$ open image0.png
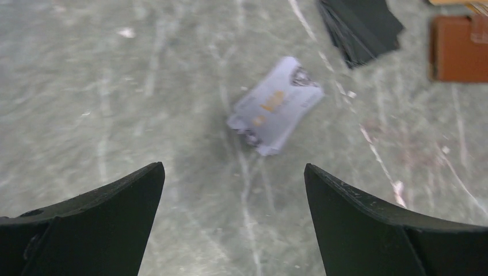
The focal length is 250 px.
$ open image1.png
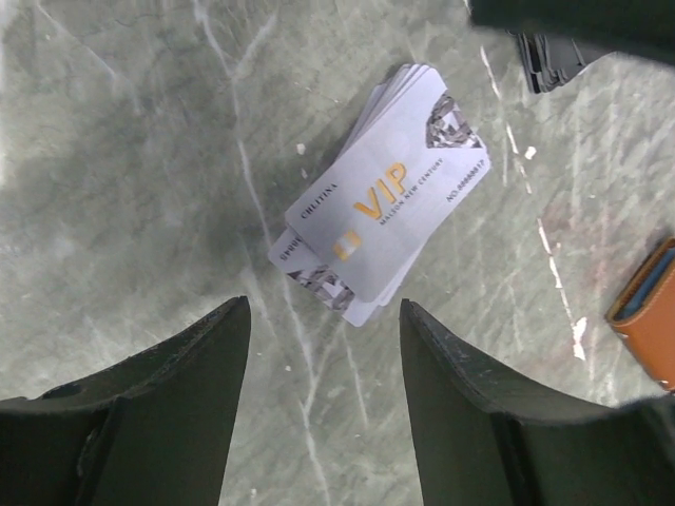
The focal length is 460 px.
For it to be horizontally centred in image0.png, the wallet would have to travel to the left.
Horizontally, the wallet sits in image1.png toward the right.
